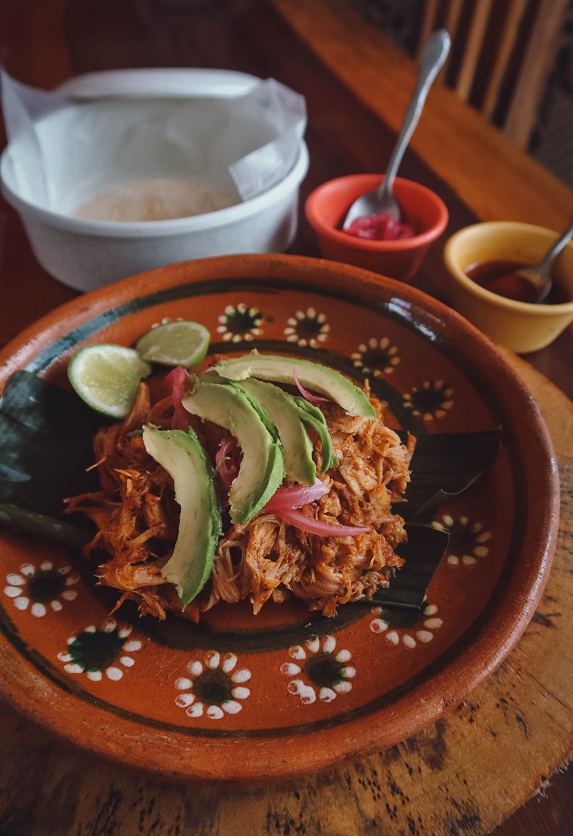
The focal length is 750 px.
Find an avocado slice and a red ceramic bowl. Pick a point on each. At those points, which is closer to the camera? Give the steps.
Avocado slice: pixel (191, 504), depth ≈ 30.6 cm
Red ceramic bowl: pixel (375, 251), depth ≈ 44.6 cm
Depths: 30.6 < 44.6
Closer: avocado slice
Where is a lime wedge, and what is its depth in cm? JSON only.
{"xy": [108, 377], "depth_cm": 37.1}
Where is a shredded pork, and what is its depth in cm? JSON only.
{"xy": [259, 541], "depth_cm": 31.0}
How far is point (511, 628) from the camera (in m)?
0.279
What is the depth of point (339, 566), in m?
0.311
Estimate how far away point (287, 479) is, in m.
0.311
